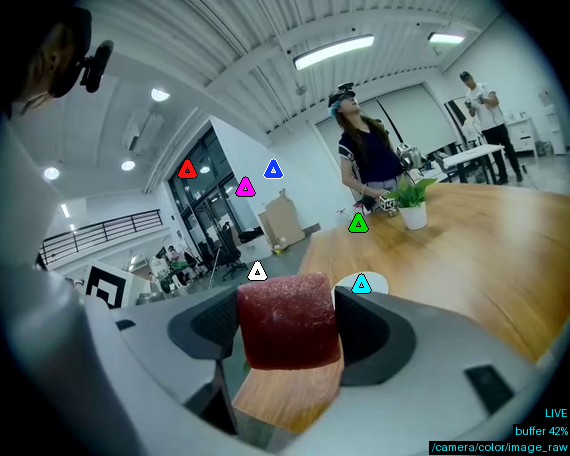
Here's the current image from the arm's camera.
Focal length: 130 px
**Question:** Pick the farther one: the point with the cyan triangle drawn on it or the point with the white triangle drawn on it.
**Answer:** point with the white triangle drawn on it

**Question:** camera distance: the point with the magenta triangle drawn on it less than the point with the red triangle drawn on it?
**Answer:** yes

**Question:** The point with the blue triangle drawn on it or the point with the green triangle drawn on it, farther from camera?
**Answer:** point with the blue triangle drawn on it

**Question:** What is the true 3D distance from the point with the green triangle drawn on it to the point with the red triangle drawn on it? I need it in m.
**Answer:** 6.29

